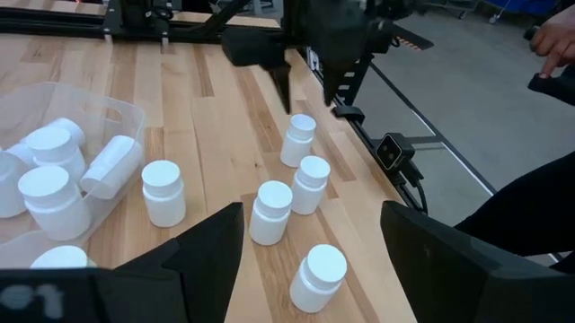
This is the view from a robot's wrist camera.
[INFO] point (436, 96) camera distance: 2703mm
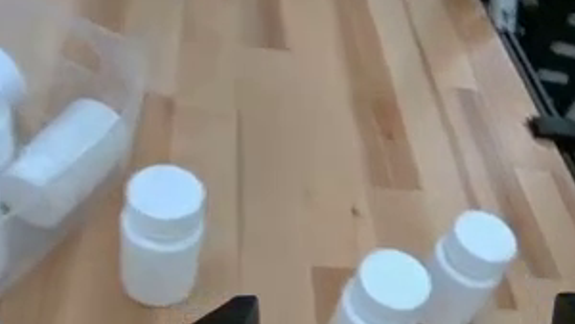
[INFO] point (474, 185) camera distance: 460mm
